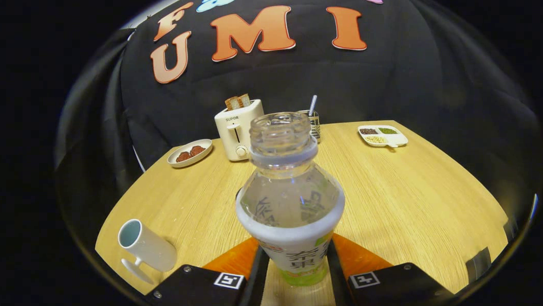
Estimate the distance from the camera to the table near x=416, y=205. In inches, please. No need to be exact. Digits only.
7
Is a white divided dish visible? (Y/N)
Y
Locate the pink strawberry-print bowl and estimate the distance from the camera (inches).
no pink strawberry-print bowl visible
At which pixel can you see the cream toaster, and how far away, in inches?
x=238, y=128, 17 inches
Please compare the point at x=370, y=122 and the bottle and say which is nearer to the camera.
bottle
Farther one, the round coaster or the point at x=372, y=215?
no round coaster visible
